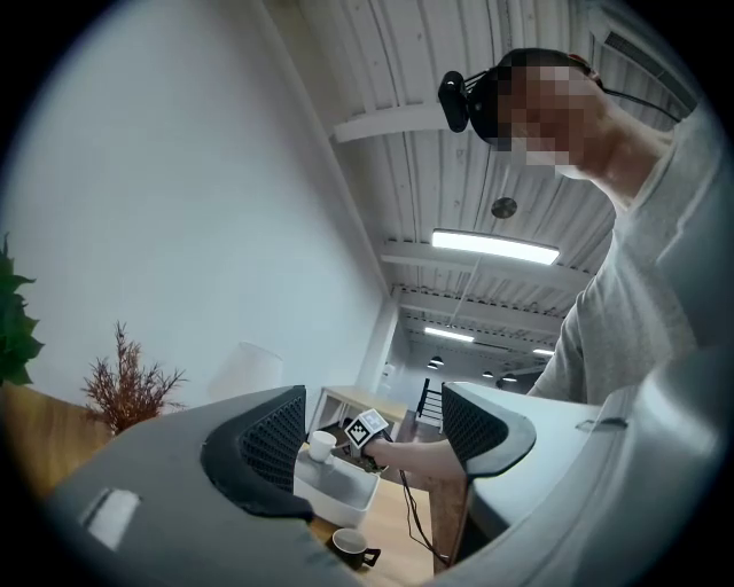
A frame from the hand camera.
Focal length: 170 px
Of the two, pixel <497, 266> and pixel <445, 241>, which is closest to the camera? pixel <445, 241>
Of the two, pixel <408, 372> and pixel <462, 429>, which is closest to the camera? pixel <462, 429>
Of the two, pixel <221, 178> and pixel <284, 313>, which is closest to the camera? pixel <221, 178>
How much distance separates the camera from pixel <329, 153>? Measure in meters. Roughly is fine. around 1.2 m
What's the as-the-crow-flies distance from pixel <408, 372> to pixel <329, 153>? Measure in meters. Roughly is fine. around 5.1 m
